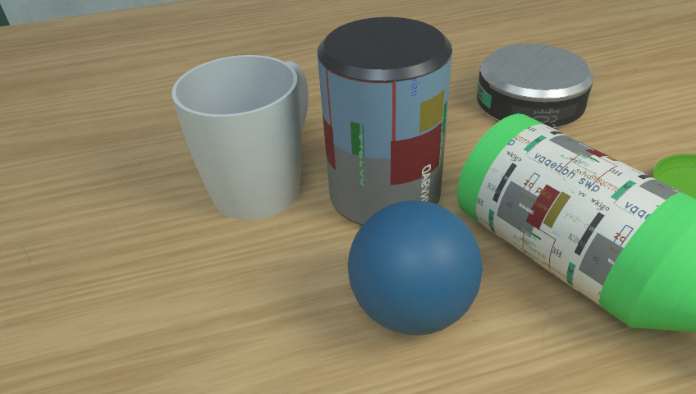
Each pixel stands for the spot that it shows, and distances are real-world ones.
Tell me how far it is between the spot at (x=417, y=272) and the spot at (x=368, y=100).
about 9 centimetres
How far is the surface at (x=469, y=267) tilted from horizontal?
about 62°
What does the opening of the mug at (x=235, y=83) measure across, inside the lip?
about 7 centimetres
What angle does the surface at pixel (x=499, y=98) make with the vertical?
about 0°
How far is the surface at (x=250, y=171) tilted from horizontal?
about 85°
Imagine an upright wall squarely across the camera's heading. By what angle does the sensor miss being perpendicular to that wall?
about 50°
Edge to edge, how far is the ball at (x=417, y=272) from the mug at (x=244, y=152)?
about 8 centimetres
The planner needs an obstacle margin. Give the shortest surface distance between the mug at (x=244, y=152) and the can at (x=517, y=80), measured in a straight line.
about 14 centimetres
